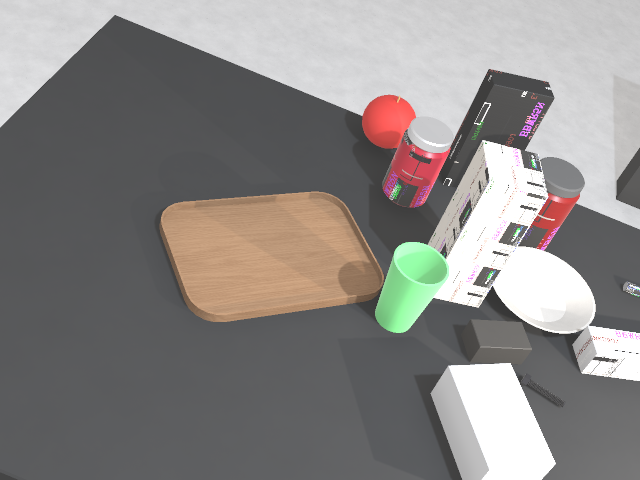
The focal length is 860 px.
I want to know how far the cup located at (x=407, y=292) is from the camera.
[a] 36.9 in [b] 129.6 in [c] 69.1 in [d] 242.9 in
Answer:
[a]
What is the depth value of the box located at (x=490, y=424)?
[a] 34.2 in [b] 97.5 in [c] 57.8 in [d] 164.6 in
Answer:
[a]
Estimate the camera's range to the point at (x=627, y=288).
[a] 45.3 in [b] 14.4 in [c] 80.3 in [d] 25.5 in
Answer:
[a]
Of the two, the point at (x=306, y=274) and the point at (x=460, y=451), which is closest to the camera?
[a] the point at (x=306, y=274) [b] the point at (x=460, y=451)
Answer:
[b]
